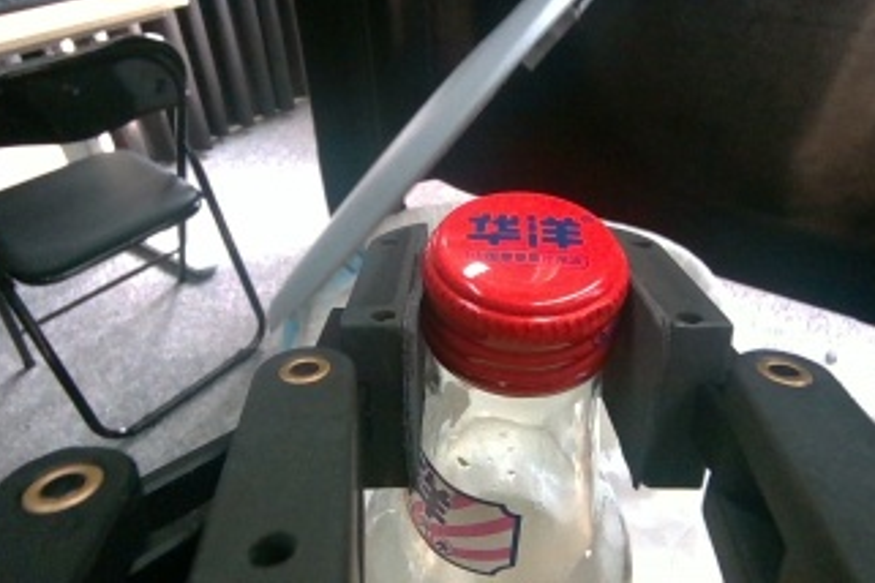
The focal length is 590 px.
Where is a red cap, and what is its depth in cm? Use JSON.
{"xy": [524, 262], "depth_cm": 9.0}
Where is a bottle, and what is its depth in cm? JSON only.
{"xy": [505, 516], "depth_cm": 9.4}
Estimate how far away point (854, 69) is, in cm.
102.7
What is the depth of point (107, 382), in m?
1.366
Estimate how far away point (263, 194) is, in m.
2.027
